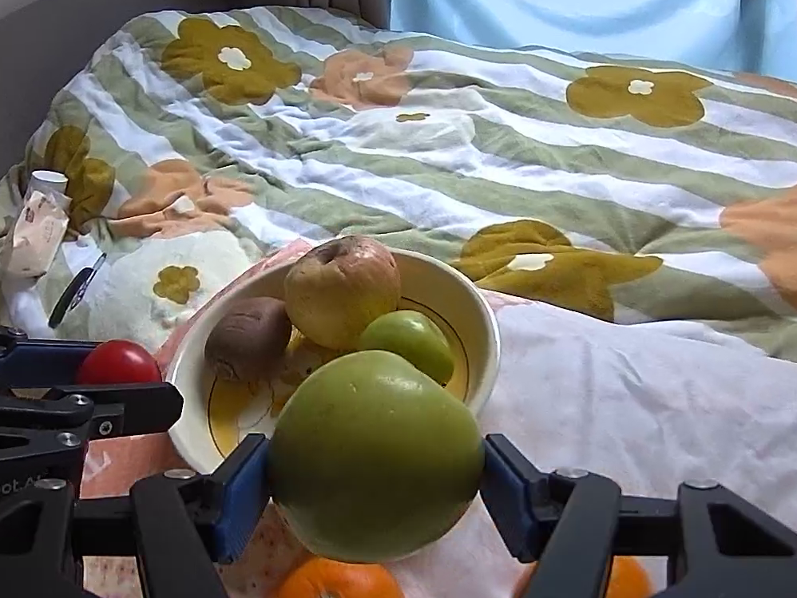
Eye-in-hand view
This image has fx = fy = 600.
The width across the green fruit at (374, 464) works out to 1.8 in.
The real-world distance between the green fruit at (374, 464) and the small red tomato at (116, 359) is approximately 5.0 in.
